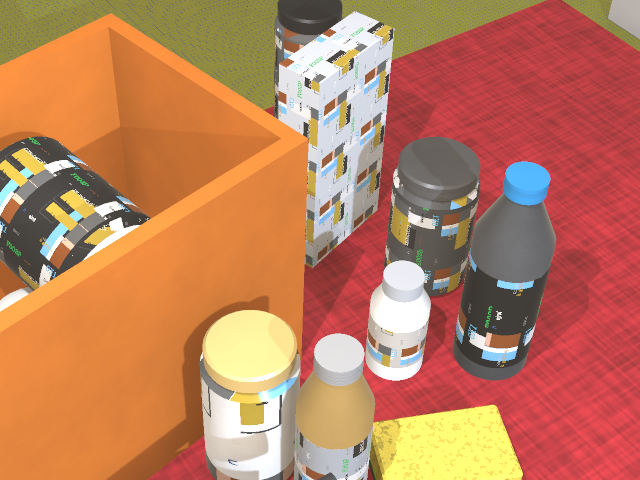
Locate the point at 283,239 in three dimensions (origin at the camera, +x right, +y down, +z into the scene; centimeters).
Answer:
(-2.5, 0.0, 73.7)

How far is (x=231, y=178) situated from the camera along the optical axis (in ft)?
2.187

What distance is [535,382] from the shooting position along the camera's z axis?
2.760 feet

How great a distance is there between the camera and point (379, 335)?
2.658 feet

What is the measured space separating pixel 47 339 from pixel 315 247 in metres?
0.339

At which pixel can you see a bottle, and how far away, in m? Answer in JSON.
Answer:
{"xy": [506, 277], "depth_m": 0.763}

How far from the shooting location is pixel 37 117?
774mm

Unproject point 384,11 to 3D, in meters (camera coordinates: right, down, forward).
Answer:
(0.155, -0.548, 2.623)

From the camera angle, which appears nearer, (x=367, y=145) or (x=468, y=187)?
(x=468, y=187)

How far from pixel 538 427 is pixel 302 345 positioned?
0.627ft

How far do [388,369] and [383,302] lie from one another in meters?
0.064

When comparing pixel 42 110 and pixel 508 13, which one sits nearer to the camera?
pixel 42 110

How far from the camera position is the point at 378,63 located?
84.7 cm

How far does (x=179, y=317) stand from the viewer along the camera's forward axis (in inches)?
27.24

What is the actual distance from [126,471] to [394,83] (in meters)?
0.531

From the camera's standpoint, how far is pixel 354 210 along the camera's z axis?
3.069 feet

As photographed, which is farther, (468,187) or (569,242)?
(569,242)

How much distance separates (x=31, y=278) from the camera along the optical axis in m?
0.708
